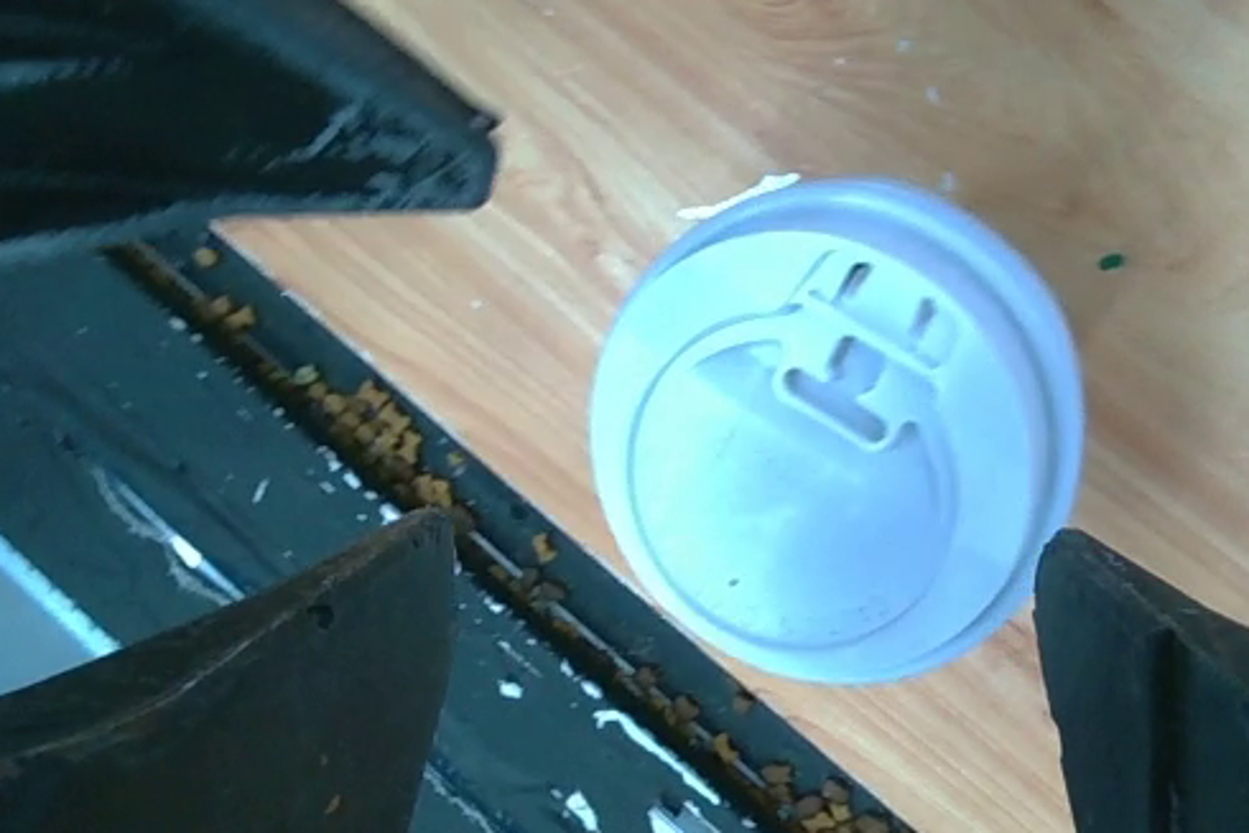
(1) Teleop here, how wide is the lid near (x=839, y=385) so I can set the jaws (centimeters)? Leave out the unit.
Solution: 8.6
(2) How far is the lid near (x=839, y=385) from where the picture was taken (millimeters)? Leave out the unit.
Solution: 180
